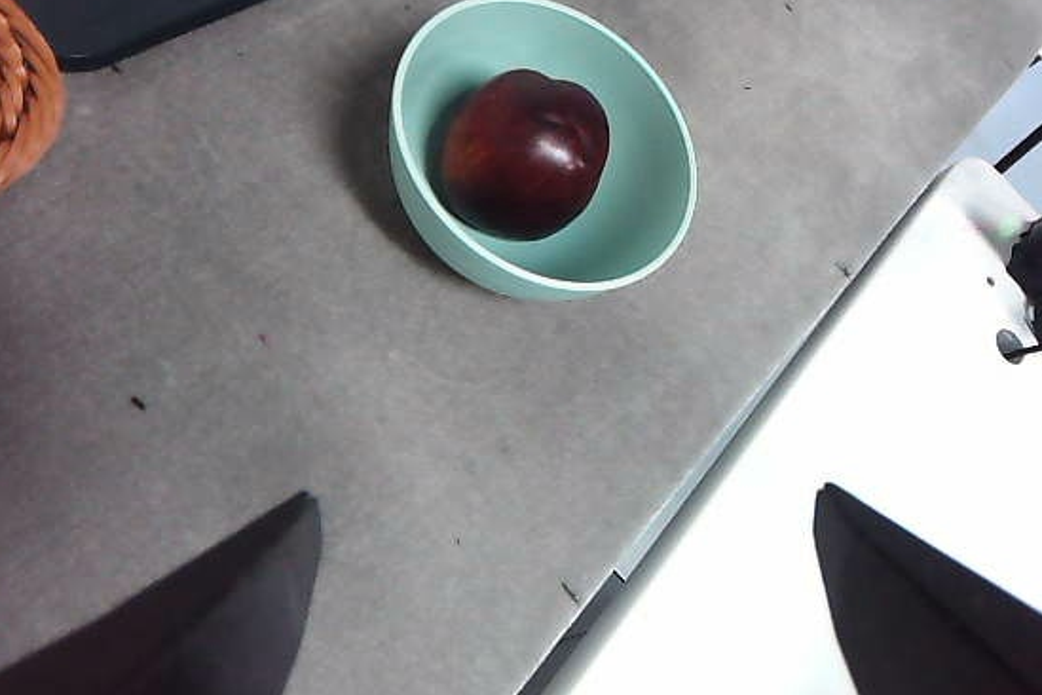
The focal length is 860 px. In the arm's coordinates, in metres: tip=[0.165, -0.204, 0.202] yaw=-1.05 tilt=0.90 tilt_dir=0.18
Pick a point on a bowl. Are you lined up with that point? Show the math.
Bowl: at (651, 211)
Spot straight below the gripper: (351, 642)
Offset right in the picture ≈ 0.091 m
Offset up in the picture ≈ 0.157 m
Picture right, in the arm's axes = (cos(yaw), sin(yaw)) = (cos(-1.05), sin(-1.05)) = (0.498, -0.867)
Picture up, in the arm's axes = (-sin(yaw), cos(yaw)) = (0.867, 0.498)
Move = offset right × picture right + offset up × picture up = 0.091 × (0.498, -0.867) + 0.157 × (0.867, 0.498) = (0.181, -0.001) m
Goal = tip + move = (0.165, -0.204) + (0.181, -0.001) = (0.346, -0.205) m
Length of the move = √(0.181² + (-0.001)²) = 0.181 m
Lined up (within 0.02 m)? 0.181 ≥ 0.02, so no
